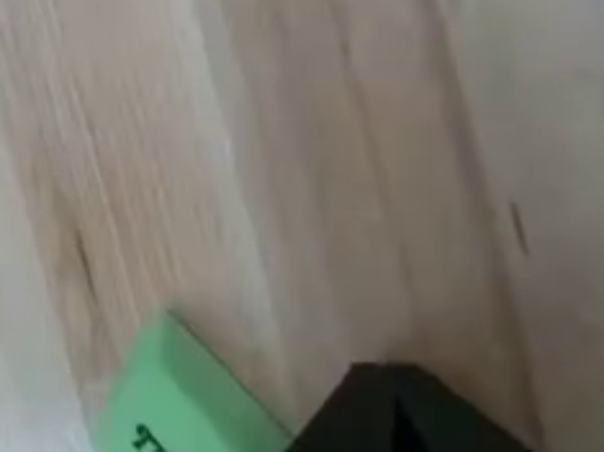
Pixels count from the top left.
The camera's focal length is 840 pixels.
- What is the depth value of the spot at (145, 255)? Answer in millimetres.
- around 116mm
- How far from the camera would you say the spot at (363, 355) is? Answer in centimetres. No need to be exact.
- around 10cm
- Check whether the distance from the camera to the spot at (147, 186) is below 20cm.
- yep
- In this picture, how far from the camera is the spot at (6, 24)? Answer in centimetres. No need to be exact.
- around 12cm
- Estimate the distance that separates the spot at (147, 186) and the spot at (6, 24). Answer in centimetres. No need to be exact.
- around 3cm
